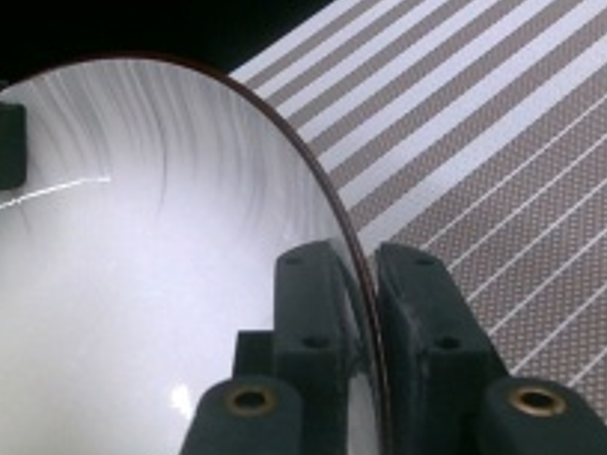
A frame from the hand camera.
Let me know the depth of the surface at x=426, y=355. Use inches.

About 3.0 inches.

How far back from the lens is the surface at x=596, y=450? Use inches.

Roughly 2.4 inches.

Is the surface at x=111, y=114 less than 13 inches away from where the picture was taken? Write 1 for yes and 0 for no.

1

